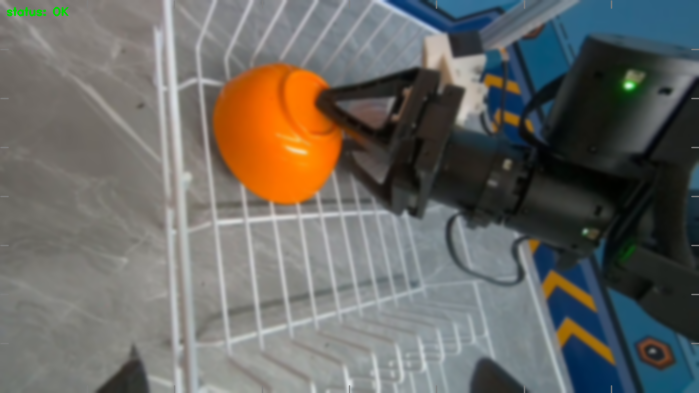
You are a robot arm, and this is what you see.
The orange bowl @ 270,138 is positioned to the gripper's left.
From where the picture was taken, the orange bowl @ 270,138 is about 0.24 m away.
